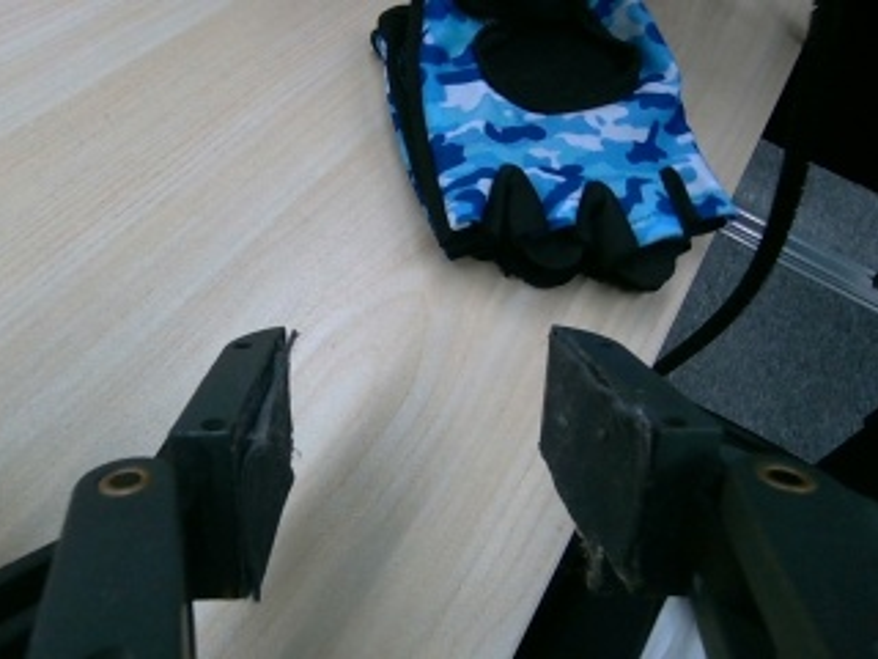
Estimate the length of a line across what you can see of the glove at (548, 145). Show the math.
Physical span ≈ 8.6 cm
Endpoints: (401, 145), (695, 145)
Span in pixels = 695 - 401 = 294 px
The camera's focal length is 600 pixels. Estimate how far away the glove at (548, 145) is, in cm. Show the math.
Distance = focal length × physical span / span in pixels = 600 × 8.6 / 294 = 17.6 cm
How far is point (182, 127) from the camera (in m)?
0.19
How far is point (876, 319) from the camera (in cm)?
107.2
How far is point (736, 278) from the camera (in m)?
1.03
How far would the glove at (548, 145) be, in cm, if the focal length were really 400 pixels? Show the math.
Distance = focal length × physical span / span in pixels = 400 × 8.6 / 294 = 11.7 cm
